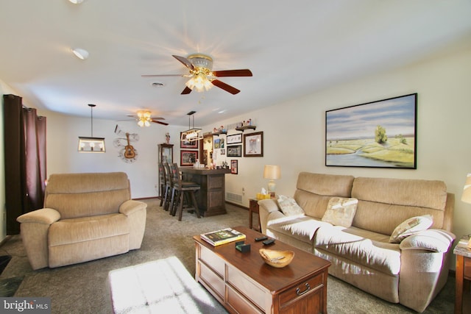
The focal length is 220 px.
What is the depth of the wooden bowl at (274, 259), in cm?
167.0
